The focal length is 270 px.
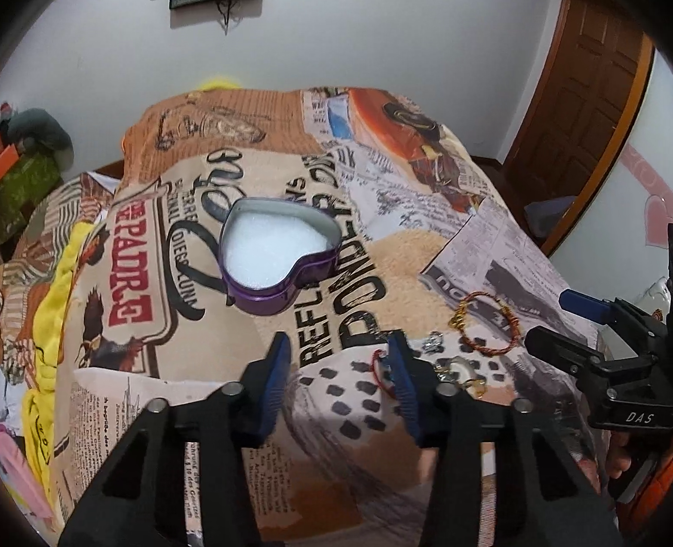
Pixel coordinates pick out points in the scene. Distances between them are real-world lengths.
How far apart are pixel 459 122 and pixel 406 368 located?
6.262 ft

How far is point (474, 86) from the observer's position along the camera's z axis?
122.3cm

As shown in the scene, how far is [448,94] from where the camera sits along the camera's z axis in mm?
1260

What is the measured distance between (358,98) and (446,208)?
45.6 cm

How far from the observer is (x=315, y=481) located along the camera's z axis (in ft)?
0.299

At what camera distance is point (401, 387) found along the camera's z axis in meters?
0.092

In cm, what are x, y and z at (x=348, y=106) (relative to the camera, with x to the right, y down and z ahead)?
(2.8, -41.5, 56.6)

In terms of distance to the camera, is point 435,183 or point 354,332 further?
point 435,183

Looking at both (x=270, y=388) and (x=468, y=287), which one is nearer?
(x=270, y=388)

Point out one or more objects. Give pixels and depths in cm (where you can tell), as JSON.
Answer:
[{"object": "purple heart-shaped tin", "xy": [279, 262], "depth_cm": 19.4}, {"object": "wooden door", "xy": [584, 90]}]

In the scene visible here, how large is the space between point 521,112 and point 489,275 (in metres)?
2.074

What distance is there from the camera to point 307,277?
0.206m

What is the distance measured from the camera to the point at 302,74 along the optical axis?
3.298 ft

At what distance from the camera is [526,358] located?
15.2 centimetres

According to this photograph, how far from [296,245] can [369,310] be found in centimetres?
8.0

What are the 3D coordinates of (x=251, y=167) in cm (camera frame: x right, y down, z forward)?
(-10.8, -13.4, 30.4)

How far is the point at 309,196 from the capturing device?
267mm

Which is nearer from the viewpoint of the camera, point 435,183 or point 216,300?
point 216,300
